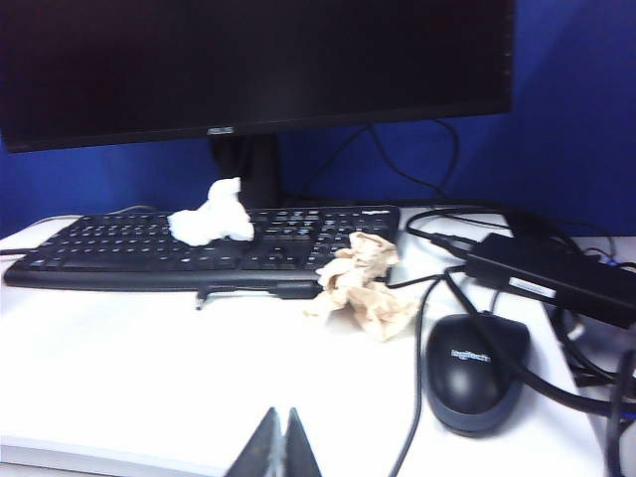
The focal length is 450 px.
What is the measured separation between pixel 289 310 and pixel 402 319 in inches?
4.14

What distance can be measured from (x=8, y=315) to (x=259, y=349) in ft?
0.916

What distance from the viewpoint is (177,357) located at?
350mm

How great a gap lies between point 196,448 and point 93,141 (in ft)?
1.394

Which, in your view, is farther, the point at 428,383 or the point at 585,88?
the point at 585,88

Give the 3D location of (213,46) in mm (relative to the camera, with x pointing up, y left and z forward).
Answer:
(197, 114, 469)

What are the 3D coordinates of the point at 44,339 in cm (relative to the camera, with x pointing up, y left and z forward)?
(-9.0, 24.4, 39.7)

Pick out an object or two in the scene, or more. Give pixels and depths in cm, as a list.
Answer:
- rounded black computer mouse (476, 370): 25.1 cm

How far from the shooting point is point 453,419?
244 millimetres

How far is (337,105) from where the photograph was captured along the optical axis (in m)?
0.469

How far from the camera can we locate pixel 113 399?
1.023 feet

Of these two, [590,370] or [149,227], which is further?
[149,227]

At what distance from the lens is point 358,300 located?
350 mm

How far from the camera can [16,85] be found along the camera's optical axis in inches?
21.27

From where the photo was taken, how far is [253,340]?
36.0 centimetres

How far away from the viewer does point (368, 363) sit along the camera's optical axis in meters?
0.317

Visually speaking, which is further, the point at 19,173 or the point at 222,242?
the point at 19,173

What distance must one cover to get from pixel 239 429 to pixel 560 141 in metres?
0.514
